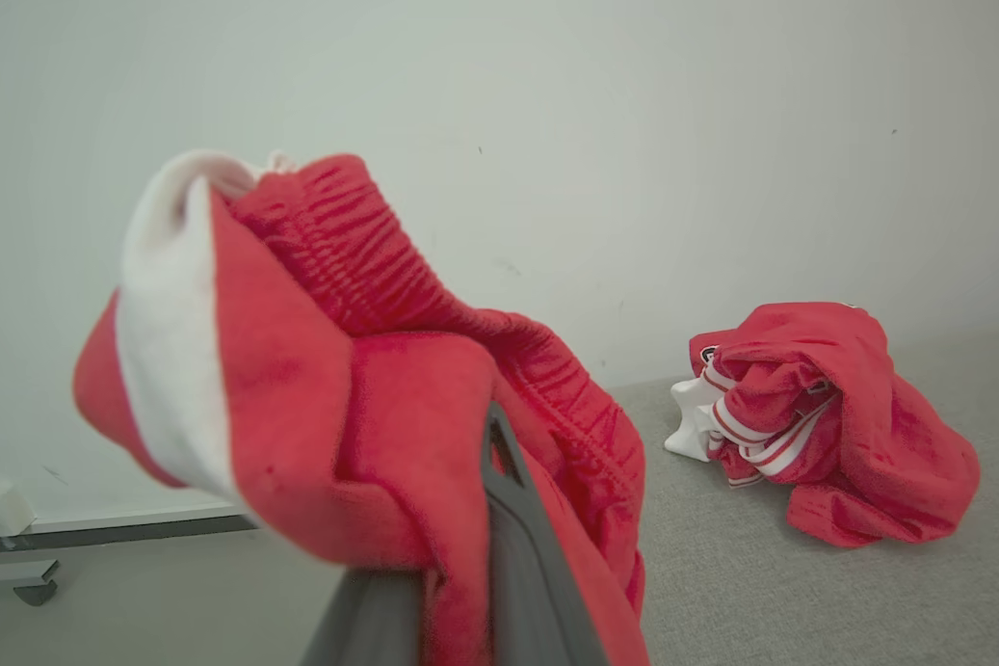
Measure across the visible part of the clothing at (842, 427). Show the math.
Physical size ≈ 20.2 cm
Edge pixels: (697, 336), (967, 505)
Apparent size = √((967 - 697)² + (505 - 336)²) = 319 px
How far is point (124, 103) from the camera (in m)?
0.596
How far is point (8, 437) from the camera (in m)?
0.827
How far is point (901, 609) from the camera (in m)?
0.217
